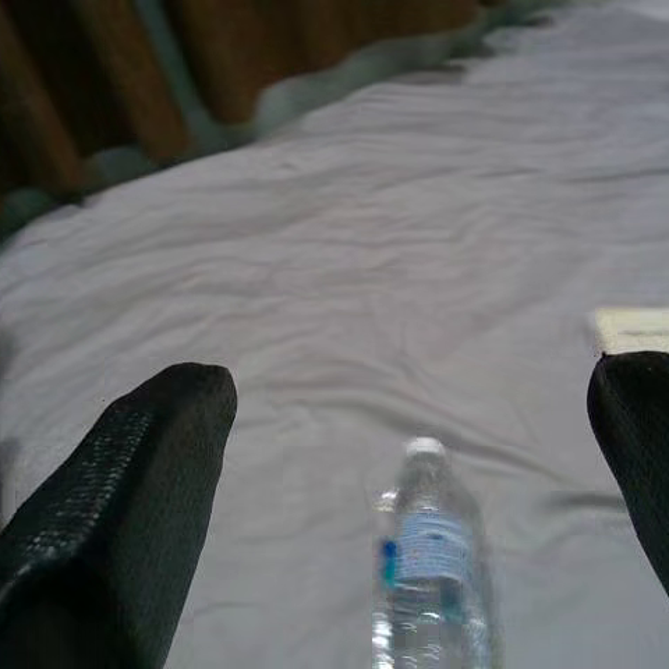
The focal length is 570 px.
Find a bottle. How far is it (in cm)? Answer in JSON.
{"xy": [431, 572], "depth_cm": 32.0}
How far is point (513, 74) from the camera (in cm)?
104.0
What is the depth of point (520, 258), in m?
0.616
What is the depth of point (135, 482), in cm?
6.4
